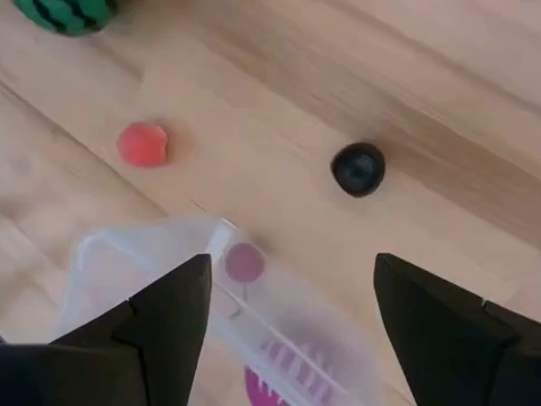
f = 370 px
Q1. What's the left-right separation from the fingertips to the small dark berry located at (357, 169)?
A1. 3.3 cm to the right, roughly.

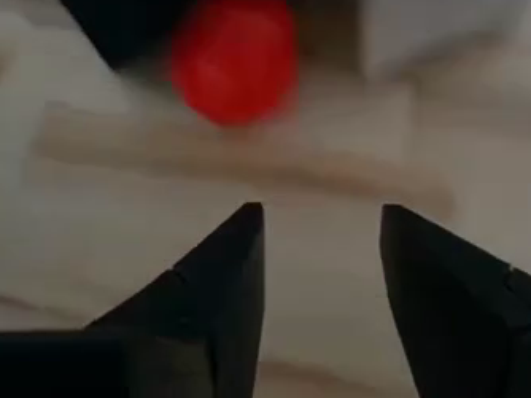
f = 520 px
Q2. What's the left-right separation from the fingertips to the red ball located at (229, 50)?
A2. 3.0 cm to the left, roughly.

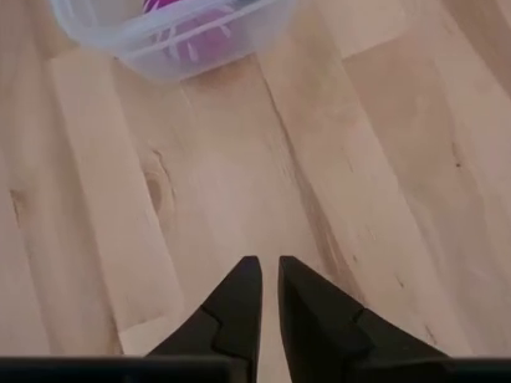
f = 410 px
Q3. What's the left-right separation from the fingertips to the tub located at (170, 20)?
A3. 4.0 cm to the left, roughly.

